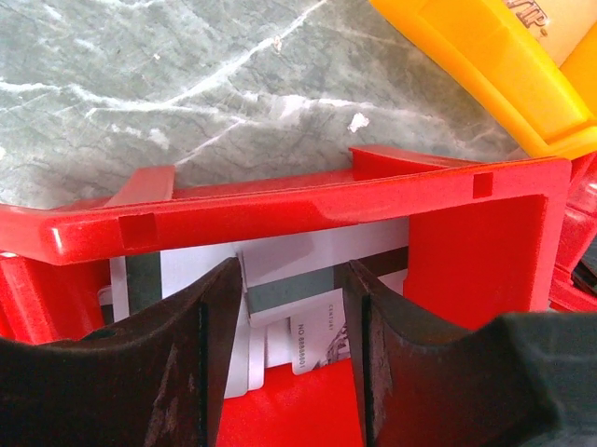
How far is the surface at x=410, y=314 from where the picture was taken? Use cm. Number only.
8.6
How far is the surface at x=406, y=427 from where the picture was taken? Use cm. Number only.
6.7
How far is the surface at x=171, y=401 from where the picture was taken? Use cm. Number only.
7.0
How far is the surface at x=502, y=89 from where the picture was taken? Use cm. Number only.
14.9
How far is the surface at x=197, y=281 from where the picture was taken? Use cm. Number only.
11.6
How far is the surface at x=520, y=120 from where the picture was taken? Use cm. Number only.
15.7
